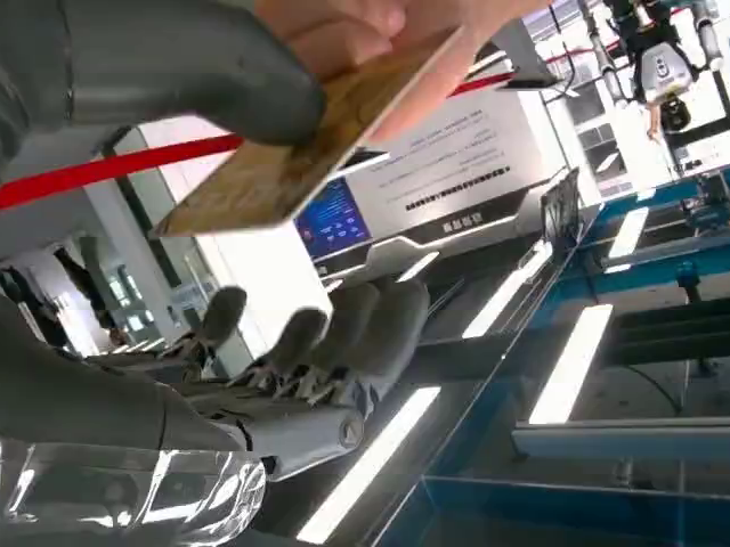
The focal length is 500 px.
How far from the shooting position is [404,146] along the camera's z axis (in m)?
6.682

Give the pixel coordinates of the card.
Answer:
[291,160]

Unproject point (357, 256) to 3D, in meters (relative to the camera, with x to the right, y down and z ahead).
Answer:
(-0.114, -0.214, 6.500)

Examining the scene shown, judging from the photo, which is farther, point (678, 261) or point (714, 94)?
point (714, 94)

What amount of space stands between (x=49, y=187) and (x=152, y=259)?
2.777 m

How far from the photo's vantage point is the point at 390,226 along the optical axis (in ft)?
22.926

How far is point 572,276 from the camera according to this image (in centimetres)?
427.9

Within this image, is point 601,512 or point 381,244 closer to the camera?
point 601,512

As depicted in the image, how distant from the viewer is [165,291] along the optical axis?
3590 millimetres

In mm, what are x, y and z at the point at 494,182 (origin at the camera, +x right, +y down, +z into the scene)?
(1603, -1136, 6365)

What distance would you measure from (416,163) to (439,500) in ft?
16.264

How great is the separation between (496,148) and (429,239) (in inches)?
55.47

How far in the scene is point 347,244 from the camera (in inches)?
256.89

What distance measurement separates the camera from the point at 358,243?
261.53 inches

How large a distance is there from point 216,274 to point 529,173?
435.3 centimetres

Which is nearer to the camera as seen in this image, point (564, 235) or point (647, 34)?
point (647, 34)

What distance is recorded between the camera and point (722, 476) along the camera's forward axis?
2.146 meters

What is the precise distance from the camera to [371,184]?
273.32 inches
